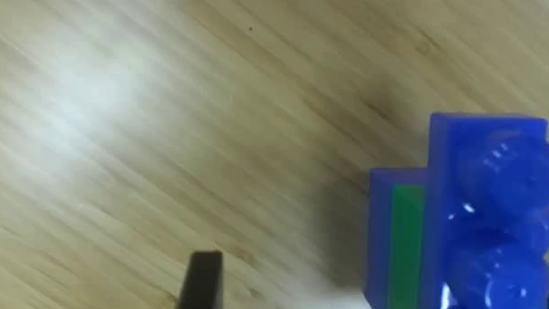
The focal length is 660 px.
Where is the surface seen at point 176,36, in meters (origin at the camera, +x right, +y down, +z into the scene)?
(-0.040, -0.048, 0.278)

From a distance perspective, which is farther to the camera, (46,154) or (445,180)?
(46,154)

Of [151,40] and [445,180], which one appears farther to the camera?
[151,40]

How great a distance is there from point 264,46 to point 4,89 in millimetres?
108

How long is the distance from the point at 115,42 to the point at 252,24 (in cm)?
5.6

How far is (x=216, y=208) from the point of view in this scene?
0.962 ft

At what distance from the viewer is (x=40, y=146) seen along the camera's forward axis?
283 mm

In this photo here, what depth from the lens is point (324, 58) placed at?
0.931 ft

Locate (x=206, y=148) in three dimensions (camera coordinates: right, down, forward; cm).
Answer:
(-2.9, -0.3, 28.8)

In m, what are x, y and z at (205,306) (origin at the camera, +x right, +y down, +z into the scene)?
(-0.013, 0.029, 0.127)

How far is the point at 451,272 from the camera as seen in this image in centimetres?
19.2

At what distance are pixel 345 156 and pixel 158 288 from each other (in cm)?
10.3

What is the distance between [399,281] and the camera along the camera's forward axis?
0.243m

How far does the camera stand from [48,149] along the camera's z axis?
0.929 feet

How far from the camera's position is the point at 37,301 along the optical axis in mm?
294

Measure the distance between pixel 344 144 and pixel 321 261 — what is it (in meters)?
0.055

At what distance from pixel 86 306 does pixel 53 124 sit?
0.271 feet

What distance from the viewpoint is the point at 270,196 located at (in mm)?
294

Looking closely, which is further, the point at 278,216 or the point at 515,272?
the point at 278,216

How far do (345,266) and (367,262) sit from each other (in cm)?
1.0

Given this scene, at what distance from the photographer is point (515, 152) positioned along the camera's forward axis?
7.13 inches
